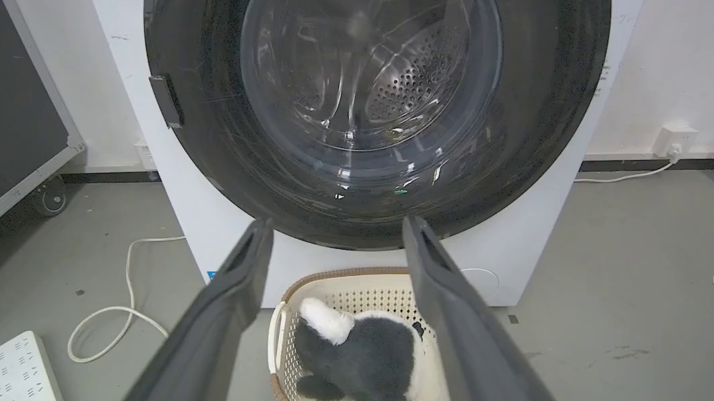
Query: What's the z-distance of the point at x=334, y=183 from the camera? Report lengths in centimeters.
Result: 47.5cm
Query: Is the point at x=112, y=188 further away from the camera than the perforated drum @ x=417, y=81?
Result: yes
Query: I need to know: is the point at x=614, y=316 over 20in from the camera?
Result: yes
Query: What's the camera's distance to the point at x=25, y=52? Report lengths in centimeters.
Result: 82.9cm
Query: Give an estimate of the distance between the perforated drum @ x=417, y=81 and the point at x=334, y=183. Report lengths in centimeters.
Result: 17.6cm
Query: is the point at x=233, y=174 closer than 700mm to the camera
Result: yes
